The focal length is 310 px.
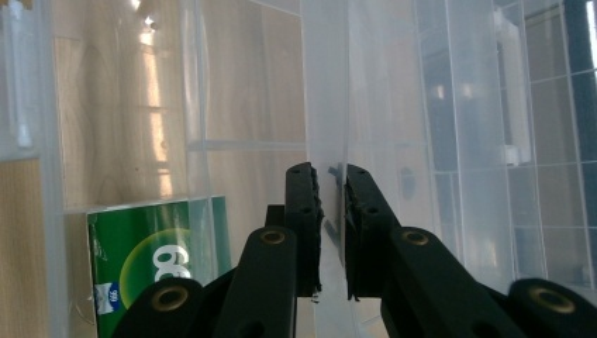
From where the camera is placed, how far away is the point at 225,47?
29.6 centimetres

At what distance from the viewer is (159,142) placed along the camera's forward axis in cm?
25.2

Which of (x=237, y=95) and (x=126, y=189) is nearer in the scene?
(x=126, y=189)

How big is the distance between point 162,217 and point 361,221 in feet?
0.444

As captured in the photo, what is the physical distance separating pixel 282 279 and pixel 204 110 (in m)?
0.245

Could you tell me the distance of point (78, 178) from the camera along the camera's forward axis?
217 mm

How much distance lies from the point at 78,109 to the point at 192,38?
0.370ft

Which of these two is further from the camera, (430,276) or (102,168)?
(102,168)

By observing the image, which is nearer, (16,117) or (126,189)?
(16,117)

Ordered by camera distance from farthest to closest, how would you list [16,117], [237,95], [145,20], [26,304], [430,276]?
[237,95] > [145,20] > [26,304] > [16,117] > [430,276]

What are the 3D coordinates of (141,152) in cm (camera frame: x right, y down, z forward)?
(-12.5, -1.3, 24.3)

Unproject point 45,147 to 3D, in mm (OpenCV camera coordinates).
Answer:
(-110, -9, 132)

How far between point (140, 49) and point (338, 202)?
0.230 m

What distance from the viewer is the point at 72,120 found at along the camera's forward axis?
21.7 centimetres

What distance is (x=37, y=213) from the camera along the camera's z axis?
20.2 cm

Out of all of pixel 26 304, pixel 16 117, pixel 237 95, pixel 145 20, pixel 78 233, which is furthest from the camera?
pixel 237 95

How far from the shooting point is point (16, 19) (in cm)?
13.2

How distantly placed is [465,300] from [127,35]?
284mm

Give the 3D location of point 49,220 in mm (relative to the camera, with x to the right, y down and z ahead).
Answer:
(-169, 35, 206)

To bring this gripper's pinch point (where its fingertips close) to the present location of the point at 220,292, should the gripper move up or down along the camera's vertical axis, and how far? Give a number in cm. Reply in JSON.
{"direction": "down", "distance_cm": 2.0}

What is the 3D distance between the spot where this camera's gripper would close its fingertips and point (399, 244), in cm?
4.5

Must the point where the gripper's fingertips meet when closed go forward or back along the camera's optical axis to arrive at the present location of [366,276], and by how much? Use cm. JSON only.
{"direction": "back", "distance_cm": 3.0}

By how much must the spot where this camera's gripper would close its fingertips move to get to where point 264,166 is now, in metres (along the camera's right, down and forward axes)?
(-0.043, -0.008, 0.200)

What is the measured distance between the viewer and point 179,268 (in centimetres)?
17.9

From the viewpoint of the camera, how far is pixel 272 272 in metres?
0.062

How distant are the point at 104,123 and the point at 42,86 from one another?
0.331ft

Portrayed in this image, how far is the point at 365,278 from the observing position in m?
0.082
